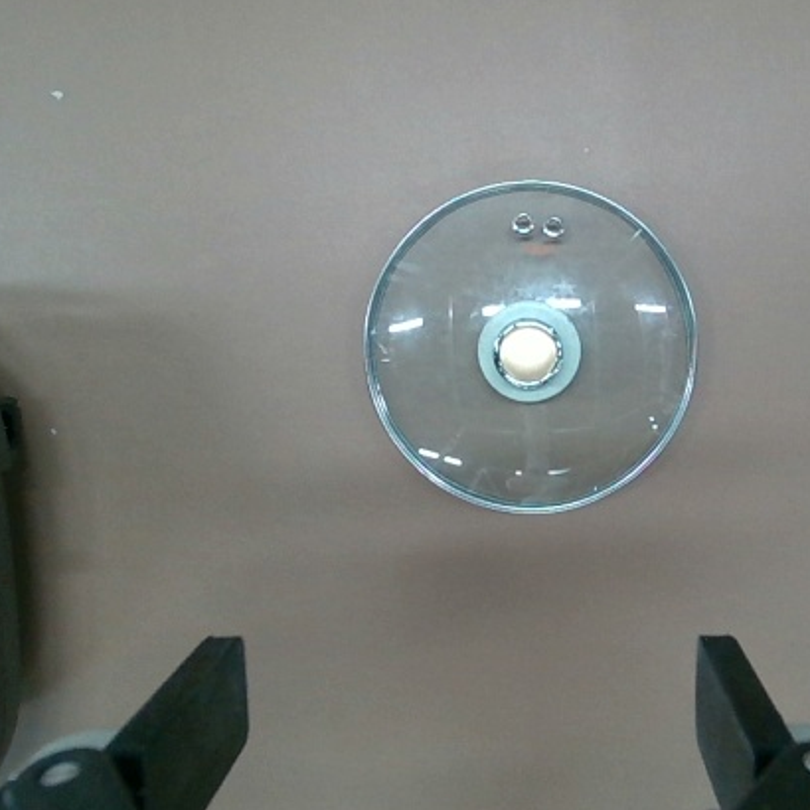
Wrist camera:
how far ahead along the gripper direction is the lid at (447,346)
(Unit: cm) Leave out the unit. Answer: 39.3
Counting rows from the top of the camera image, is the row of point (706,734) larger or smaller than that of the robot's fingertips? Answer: larger
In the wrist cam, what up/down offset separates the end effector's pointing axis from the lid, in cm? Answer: 4.0 up
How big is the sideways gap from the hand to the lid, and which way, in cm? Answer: 4.4 to the left
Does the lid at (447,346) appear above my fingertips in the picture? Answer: yes
